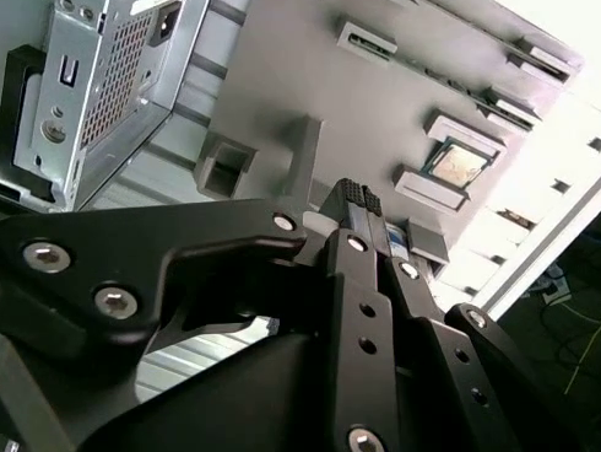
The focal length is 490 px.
How distant is the surface at <378, 402> from the surface at <482, 117> in mm? Digits only.
312
Tell me the distance from the viewpoint to the surface at <211, 210>. I need it in mm. Digits only.
106
The surface at <482, 117> and the surface at <378, 402>: which is further from the camera?
surface at <482, 117>
Identify the one closer to the camera: the surface at <90, 144> or the surface at <503, 134>.
surface at <90, 144>
Work out how far the surface at <502, 291> is from the camera's viewpoint. I need it in mm. Digits only.
429
Camera-to-surface at <530, 4> range in mm? Digits only.
309
Distance of the surface at <530, 4> relative to the surface at <90, 144> in mm? Digits only.
282
